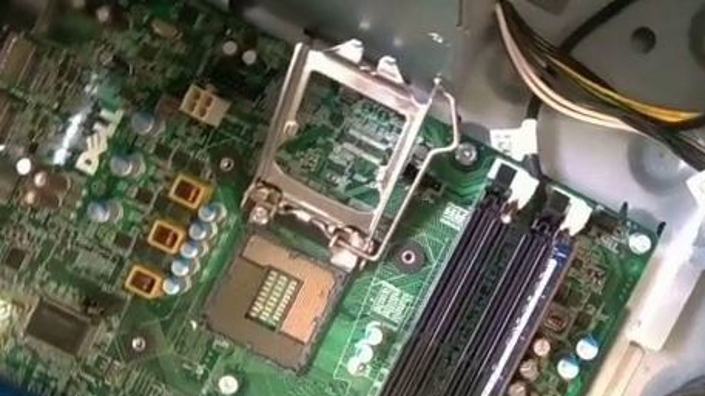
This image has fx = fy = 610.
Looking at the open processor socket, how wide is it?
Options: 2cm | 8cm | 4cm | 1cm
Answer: 4cm
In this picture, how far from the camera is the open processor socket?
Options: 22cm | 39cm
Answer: 22cm
